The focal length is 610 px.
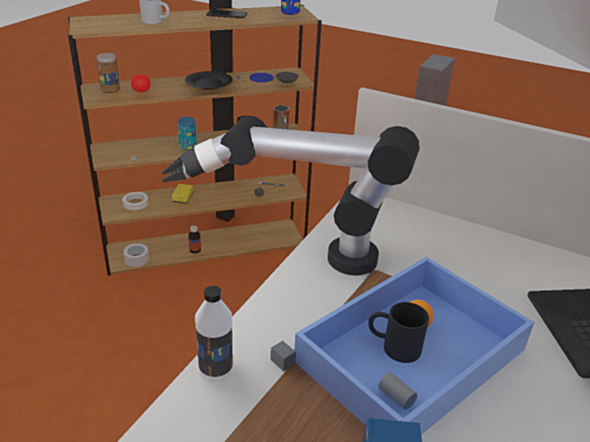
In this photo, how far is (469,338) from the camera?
1.243 meters

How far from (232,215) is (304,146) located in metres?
1.606

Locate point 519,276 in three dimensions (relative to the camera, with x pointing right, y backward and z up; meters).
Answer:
(0.513, -1.421, -0.128)

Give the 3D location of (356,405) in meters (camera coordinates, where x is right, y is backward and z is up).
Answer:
(0.105, -1.057, -0.319)

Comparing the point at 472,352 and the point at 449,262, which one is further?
the point at 449,262

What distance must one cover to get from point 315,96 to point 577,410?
155.2cm

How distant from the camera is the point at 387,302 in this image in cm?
129.9

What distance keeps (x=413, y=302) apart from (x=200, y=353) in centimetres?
43.8

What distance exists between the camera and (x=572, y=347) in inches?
48.11

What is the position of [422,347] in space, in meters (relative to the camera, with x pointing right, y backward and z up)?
(0.246, -1.188, -0.245)

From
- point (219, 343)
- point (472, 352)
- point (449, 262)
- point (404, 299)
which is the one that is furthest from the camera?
point (449, 262)

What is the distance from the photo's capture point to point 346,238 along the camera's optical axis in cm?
137.2

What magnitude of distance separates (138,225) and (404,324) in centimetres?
189.2

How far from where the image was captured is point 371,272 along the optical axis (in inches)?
55.39

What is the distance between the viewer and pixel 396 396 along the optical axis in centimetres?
107.8

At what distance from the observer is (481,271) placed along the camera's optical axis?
1.430 meters

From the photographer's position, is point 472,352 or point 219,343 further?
point 472,352

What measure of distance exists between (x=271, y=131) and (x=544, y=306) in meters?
0.705

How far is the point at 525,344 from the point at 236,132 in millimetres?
763

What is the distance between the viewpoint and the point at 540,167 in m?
1.446

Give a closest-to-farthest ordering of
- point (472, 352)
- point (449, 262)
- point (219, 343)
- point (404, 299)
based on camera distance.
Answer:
1. point (219, 343)
2. point (472, 352)
3. point (404, 299)
4. point (449, 262)

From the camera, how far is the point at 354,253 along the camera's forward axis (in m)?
1.384
